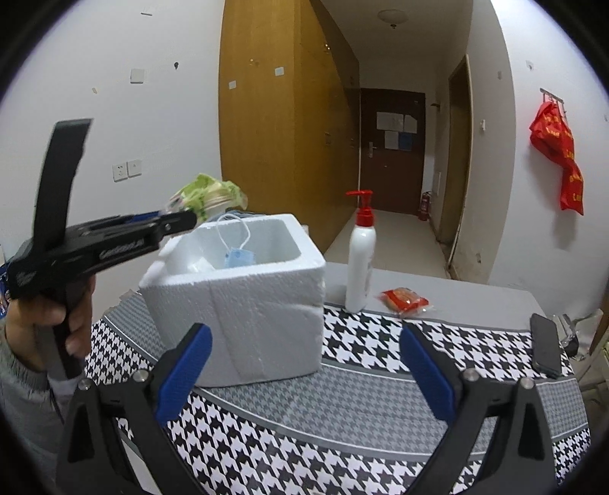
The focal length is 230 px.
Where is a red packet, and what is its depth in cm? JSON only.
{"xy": [405, 301], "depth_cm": 37.2}
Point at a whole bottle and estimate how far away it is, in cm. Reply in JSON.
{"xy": [362, 255], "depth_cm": 33.9}
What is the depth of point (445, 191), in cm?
233.3
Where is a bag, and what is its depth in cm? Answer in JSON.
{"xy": [208, 194], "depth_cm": 20.7}
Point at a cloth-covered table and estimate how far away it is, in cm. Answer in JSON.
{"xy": [362, 400], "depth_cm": 23.8}
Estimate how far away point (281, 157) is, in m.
1.360
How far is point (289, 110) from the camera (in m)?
1.198
